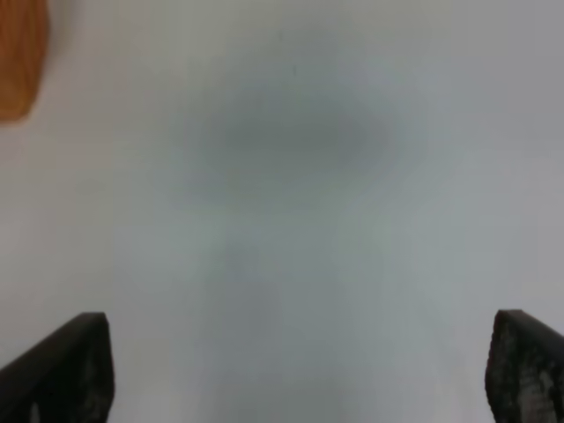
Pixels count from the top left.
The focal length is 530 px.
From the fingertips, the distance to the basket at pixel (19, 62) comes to 38 cm.
